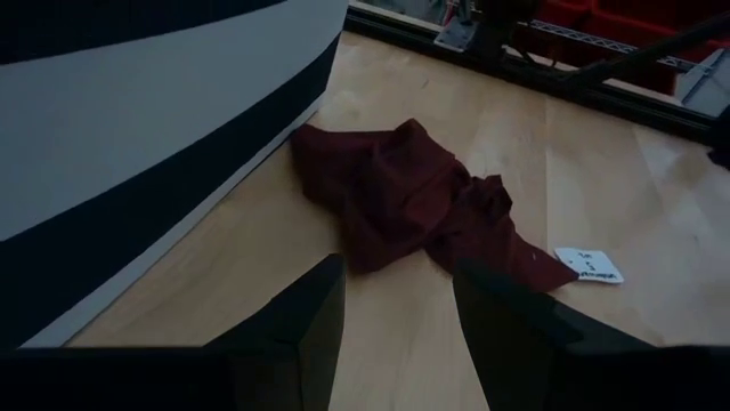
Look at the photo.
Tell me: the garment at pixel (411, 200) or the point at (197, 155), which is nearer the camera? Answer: the point at (197, 155)
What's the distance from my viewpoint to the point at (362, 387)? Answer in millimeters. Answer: 203 mm
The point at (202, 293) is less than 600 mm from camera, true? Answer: yes
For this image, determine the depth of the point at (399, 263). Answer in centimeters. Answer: 27.1 cm
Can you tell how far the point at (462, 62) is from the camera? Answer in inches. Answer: 22.8 in
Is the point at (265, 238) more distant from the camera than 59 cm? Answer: no
